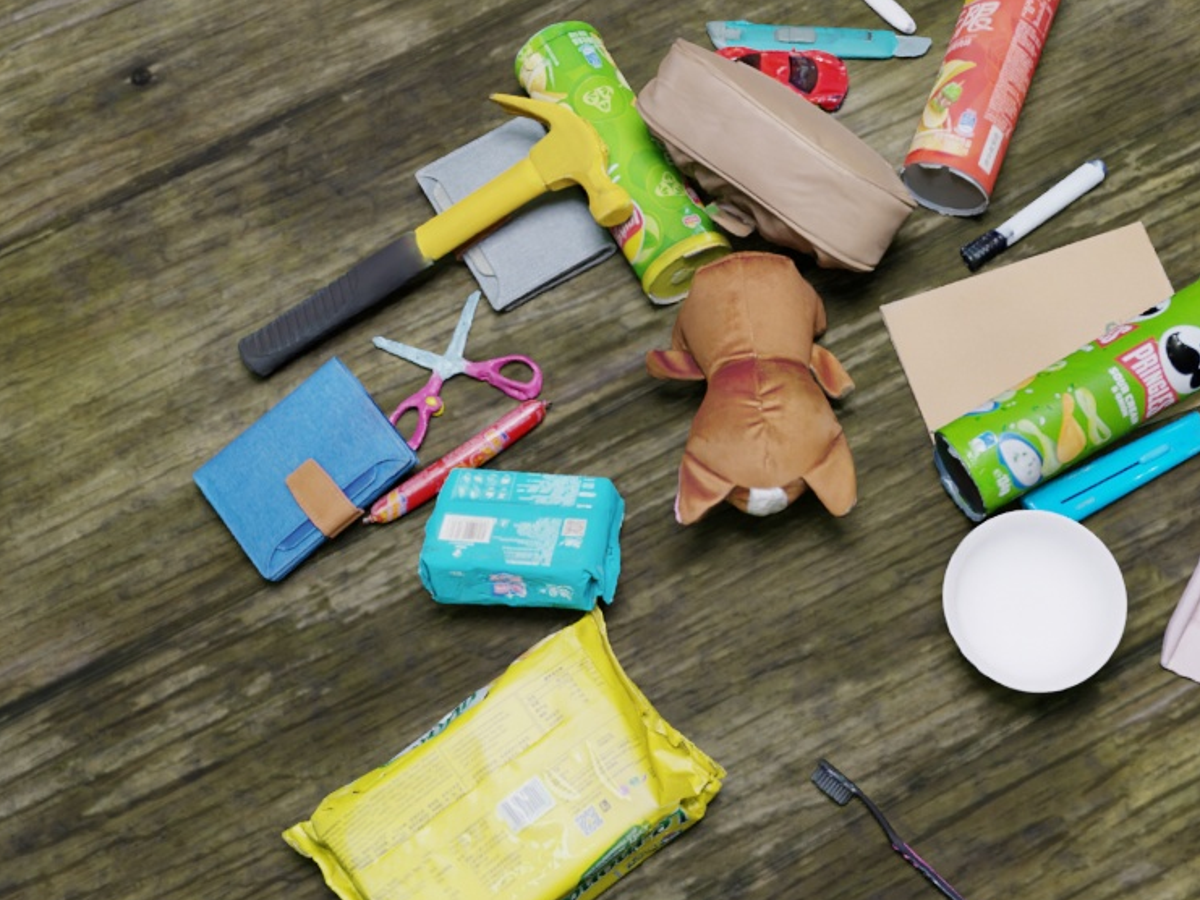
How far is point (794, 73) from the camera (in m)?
1.12
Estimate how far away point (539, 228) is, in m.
1.08
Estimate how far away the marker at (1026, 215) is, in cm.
110.3
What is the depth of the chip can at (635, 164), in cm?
109.3
